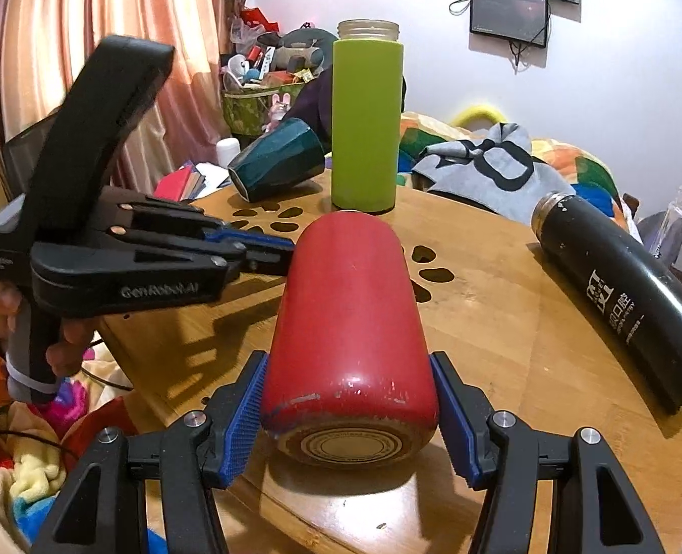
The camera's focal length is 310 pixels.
(1) Which is closer to the camera if you compare the point at x=190, y=353 and the red cup at x=352, y=318?
A. the red cup at x=352, y=318
B. the point at x=190, y=353
Solution: A.
(2) which is nearer, the point at x=599, y=349 or the point at x=422, y=209
A. the point at x=422, y=209
B. the point at x=599, y=349
Solution: B.
(3) The point at x=327, y=355 — depth?
A. 9.0 cm
B. 4.5 cm
Solution: A.
(4) Distance between the red cup at x=352, y=318 and the point at x=190, y=353 please
A. 11.1 cm
B. 5.7 cm
C. 3.0 cm
Solution: A.
(5) How much more remote from the camera is the point at x=153, y=144 than the point at x=556, y=111?
A. 45.1 cm
B. 24.2 cm
Solution: B.
(6) Find the depth of the point at x=438, y=115.
A. 61.4 cm
B. 157.7 cm
C. 38.3 cm
D. 98.4 cm
Solution: B.
